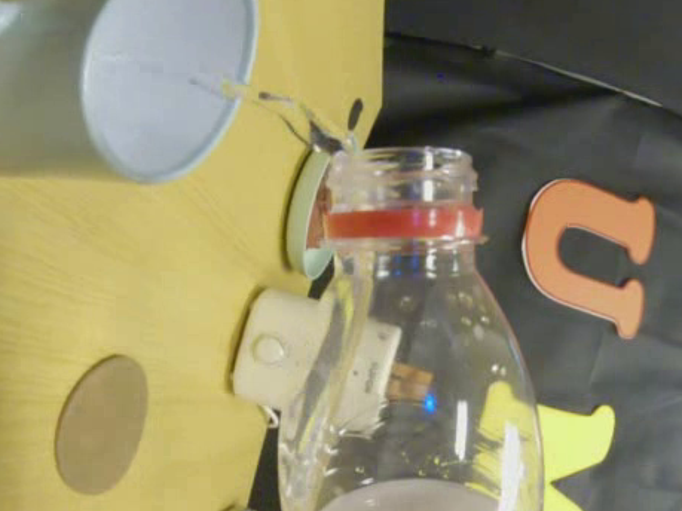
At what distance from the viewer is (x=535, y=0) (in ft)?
2.75

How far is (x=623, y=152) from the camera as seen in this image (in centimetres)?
95.8

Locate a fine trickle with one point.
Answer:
(260,97)

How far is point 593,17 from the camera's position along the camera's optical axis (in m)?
0.83

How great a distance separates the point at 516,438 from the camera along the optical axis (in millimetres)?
86

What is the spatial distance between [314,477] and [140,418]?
13.48 inches

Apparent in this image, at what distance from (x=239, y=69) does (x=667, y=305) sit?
40.99 inches

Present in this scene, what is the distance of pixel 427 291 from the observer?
0.310 feet

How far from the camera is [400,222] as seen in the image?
94 millimetres

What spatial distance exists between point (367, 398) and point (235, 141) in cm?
40.1

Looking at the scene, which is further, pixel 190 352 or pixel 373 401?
pixel 190 352

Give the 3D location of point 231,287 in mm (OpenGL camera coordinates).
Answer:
(-117, -35, -508)

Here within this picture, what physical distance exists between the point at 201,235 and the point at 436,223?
367 millimetres

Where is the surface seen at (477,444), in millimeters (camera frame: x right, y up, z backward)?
(26, -41, -84)

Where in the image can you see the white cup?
(89, 67)

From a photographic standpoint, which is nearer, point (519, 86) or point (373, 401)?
point (373, 401)

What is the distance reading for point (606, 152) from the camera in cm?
95.8

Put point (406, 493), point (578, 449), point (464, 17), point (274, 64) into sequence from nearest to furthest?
point (406, 493), point (274, 64), point (578, 449), point (464, 17)

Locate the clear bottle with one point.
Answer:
[410, 438]

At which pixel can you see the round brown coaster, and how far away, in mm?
(101, 424), 310 mm

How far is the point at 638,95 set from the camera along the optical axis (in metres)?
0.98
